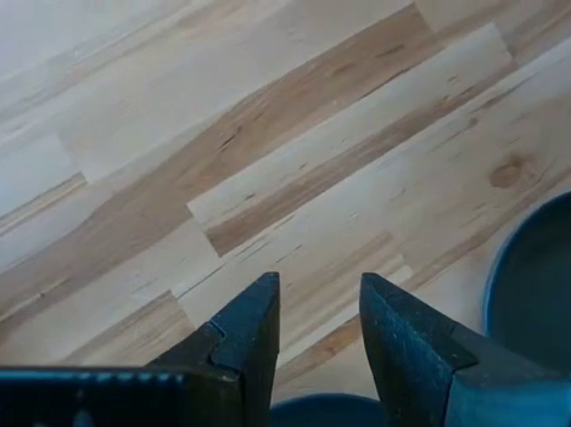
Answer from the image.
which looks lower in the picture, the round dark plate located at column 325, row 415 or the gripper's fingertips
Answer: the round dark plate located at column 325, row 415
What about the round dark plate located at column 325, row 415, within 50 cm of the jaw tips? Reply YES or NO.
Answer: YES
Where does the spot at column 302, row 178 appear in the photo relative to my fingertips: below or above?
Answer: above
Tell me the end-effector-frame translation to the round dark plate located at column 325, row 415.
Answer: right by 1.4 cm, down by 15.5 cm and forward by 10.5 cm
